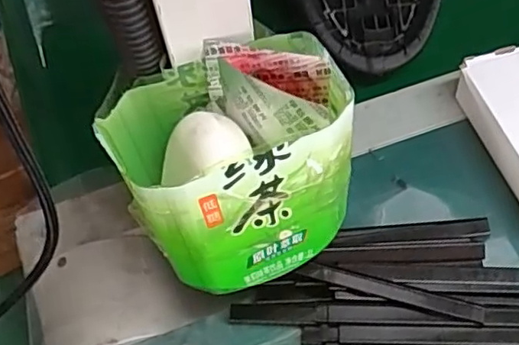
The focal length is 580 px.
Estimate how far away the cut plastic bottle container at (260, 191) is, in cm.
28.0
